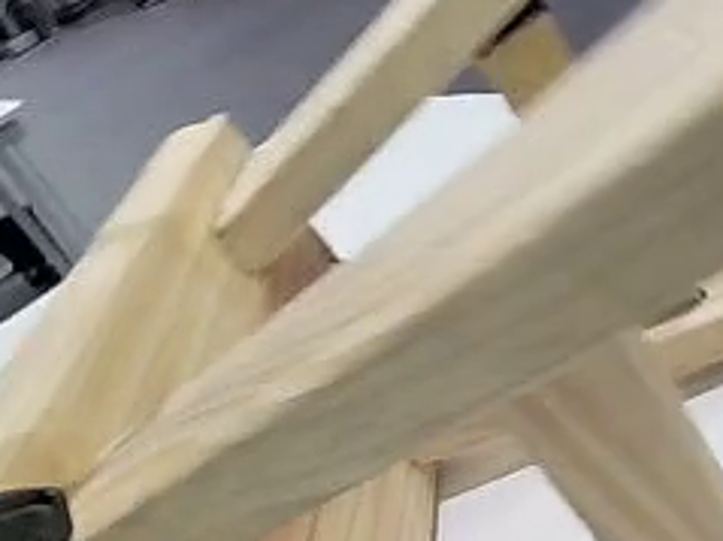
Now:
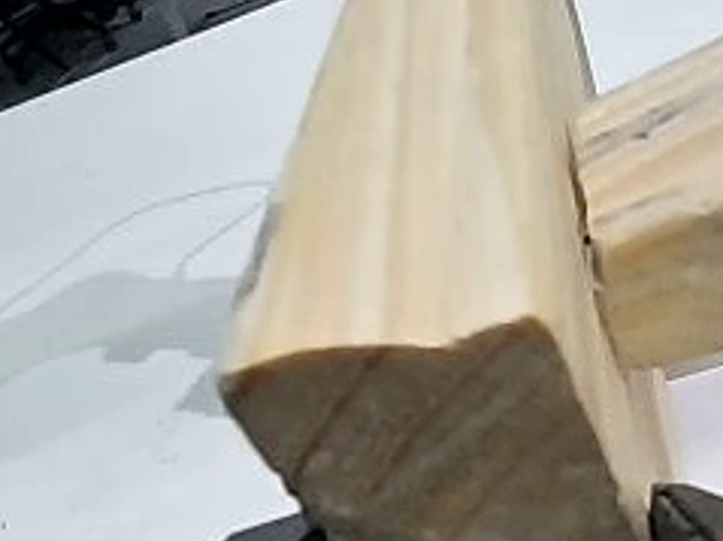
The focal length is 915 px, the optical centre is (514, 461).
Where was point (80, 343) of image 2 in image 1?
out of view
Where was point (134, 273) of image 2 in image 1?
out of view
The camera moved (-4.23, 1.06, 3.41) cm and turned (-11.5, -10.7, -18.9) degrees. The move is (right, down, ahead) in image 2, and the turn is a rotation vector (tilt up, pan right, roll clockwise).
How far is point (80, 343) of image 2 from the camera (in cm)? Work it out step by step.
Same point in image 1: out of view, so can't triangulate
Estimated depth ≈ 41.2 cm
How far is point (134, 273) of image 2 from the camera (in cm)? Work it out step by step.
Same point in image 1: out of view, so can't triangulate
Estimated depth ≈ 45.0 cm
